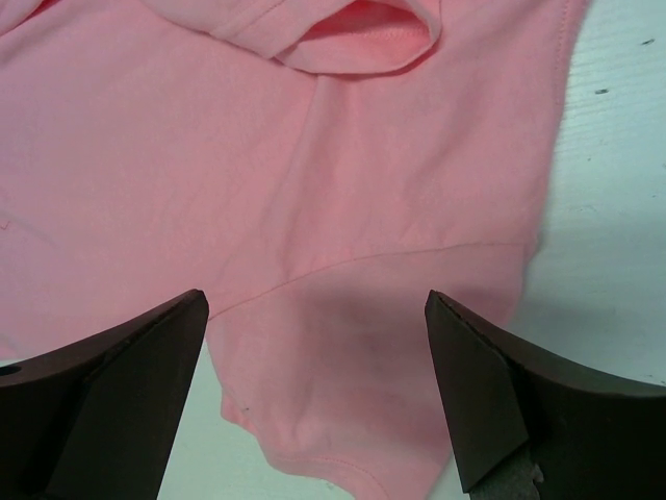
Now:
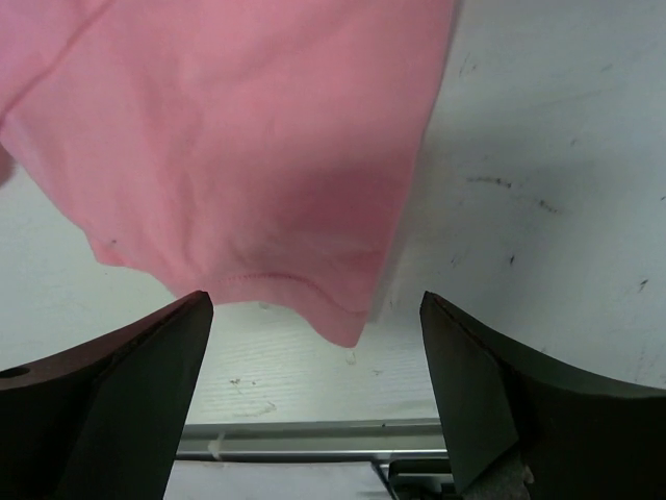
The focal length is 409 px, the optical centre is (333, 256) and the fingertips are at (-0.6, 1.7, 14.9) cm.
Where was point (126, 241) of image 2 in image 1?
[255, 411]
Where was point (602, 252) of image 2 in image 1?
out of view
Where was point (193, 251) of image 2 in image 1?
[299, 430]
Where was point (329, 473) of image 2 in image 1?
out of view
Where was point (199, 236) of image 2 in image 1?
[307, 421]
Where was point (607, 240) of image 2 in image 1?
out of view
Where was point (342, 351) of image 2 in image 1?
out of view
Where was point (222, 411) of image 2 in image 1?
out of view
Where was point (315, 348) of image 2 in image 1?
out of view
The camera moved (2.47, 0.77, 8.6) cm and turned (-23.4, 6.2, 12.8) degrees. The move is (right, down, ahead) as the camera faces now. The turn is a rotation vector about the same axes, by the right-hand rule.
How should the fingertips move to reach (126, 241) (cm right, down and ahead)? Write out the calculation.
In image 1: (255, 411)
Lens distortion: small
With the camera's turn undone = (255, 411) rotated by (23.4, -6.2, -12.8) degrees = (232, 257)
Shift in x = 232 - 126 = 106 px
Pixels from centre = 232 - 333 = -101 px
Depth = (focal length * move right - pixels from centre * move ahead) / shift = (409 * 2.47 - (-101) * 8.6) / 106 = (1010.23 - (-868.6)) / 106 = 1878.83 / 106 = 17.7 cm
Right of the camera = (x - centre x) * depth / focal length = (126 - 333) * 17.7 / 409 = -9.0 cm
Down from the camera = (y - centre y) * depth / focal length = (241 - 256) * 17.7 / 409 = -0.6 cm
Offset = (right, down, depth) - fingertips = (-9.0, -0.6, 17.7) - (-0.6, 1.7, 14.9) = (-8.4, -2.3, 2.8) cm
Would the fingertips close on that exact spot? no
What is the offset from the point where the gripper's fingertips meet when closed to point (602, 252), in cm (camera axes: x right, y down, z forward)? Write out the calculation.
In image 1: out of view, so can't triangulate
Estimated depth: about 15.2 cm
Right of the camera = (x - centre x) * depth / focal length = (602 - 333) * 15.2 / 409 = 10.0 cm
Down from the camera = (y - centre y) * depth / focal length = (252 - 256) * 15.2 / 409 = -0.1 cm
Offset = (right, down, depth) - fingertips = (10.0, -0.1, 15.2) - (-0.6, 1.7, 14.9) = (10.6, -1.8, 0.3) cm
Would the fingertips close on that exact spot? no
